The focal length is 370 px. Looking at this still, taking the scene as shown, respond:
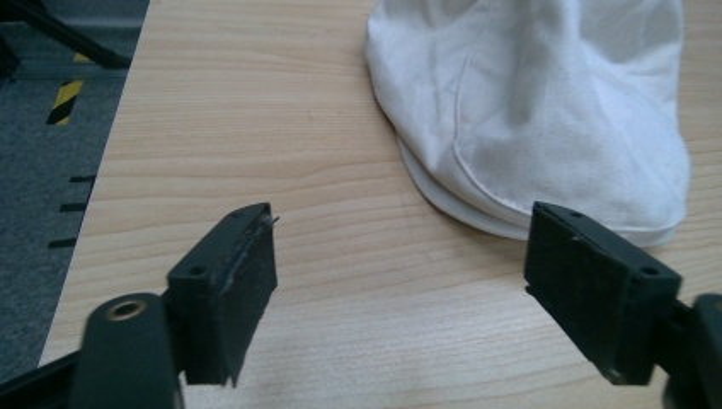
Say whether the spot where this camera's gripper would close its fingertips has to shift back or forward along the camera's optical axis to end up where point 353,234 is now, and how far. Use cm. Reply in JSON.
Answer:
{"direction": "forward", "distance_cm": 6.2}

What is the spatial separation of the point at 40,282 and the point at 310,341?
884 millimetres

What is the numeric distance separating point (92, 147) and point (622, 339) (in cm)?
117.6

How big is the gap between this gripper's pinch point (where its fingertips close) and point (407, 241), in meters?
0.066

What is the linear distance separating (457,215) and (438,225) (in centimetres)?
1.1

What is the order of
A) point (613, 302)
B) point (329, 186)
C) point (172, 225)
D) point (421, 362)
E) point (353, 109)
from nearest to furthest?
point (613, 302) → point (421, 362) → point (172, 225) → point (329, 186) → point (353, 109)

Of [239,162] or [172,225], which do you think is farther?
[239,162]

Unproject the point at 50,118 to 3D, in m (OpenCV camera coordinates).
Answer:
(-0.850, -0.236, 1.001)

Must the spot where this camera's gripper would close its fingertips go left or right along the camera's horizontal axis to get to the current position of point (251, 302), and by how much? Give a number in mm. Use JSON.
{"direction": "left", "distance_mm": 33}

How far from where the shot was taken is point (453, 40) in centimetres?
22.1

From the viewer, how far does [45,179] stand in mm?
886

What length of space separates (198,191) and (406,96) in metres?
0.120

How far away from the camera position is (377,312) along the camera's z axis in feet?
0.506

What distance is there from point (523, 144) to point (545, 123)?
0.011 meters

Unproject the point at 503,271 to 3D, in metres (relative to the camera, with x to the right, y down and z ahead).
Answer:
(0.067, 0.031, 0.173)

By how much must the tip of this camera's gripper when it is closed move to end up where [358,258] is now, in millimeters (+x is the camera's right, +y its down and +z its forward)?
(-11, 17, 55)

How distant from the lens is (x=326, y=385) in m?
0.136

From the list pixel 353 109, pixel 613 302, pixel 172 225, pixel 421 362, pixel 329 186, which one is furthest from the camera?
pixel 353 109

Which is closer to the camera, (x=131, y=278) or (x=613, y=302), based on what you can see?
(x=613, y=302)

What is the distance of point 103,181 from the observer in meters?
0.176

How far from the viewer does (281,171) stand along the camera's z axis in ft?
0.632

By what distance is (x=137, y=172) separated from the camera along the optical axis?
18.1 centimetres

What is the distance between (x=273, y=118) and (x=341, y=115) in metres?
0.040

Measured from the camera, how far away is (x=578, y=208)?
5.99 inches

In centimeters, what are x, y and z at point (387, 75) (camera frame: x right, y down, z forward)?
(1.5, -7.6, 21.9)

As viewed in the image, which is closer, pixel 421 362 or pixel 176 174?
pixel 421 362

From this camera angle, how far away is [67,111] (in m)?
1.021
